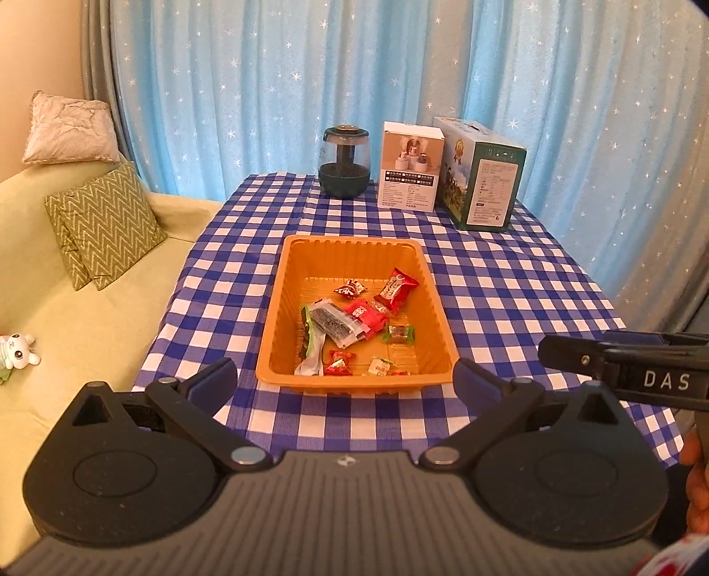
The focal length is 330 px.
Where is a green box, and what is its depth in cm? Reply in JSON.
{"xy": [482, 186], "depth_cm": 62.9}
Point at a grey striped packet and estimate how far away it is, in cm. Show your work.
Location: (335, 322)
Opposite edges: (326, 334), (345, 313)
Size in the image = sqrt((345 - 326)^2 + (334 - 313)^2) = 28 px
Real size ≈ 3.9 cm
Distance = focal length * real size / size in the image = 330 * 3.9 / 28 = 46.0 cm
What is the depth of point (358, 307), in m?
0.46
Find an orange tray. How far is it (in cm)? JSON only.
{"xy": [284, 306], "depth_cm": 41.1}
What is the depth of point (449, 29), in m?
0.64
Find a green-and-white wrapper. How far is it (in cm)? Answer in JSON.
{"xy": [312, 346], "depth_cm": 39.6}
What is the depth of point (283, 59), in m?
0.86
